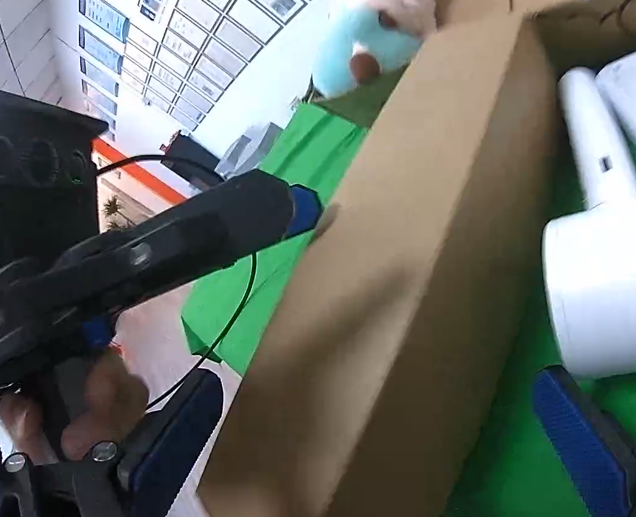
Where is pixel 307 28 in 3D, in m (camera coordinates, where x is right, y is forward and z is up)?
(-0.091, 1.589, 1.120)

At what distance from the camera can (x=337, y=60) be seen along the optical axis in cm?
27.2

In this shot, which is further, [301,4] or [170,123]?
[170,123]

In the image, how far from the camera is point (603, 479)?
0.053 metres

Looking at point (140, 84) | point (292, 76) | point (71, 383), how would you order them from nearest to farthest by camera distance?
point (71, 383), point (292, 76), point (140, 84)

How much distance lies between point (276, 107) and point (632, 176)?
2463 mm

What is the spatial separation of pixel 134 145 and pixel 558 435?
16.745 feet

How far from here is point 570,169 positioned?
0.159 meters

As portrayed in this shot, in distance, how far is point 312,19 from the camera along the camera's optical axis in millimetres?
1521

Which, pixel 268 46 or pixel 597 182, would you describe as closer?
pixel 597 182

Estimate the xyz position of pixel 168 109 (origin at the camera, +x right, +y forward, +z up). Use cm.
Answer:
(-138.9, 301.6, 132.0)

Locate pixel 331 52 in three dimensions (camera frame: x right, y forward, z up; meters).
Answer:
(0.006, 0.272, 0.166)

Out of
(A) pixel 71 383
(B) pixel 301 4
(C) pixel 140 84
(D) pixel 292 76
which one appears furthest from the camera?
(C) pixel 140 84

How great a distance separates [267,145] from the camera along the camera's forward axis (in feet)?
6.681

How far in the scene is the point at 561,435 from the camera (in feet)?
0.255

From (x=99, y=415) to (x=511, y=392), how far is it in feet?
0.598

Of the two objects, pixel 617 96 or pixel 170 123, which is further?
pixel 170 123

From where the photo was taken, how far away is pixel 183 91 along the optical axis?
2.649m

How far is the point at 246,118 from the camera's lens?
2624mm

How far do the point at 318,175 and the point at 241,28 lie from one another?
184.9cm

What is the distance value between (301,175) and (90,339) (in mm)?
351

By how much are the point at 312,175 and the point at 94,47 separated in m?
3.373

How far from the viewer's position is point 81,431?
0.120 metres
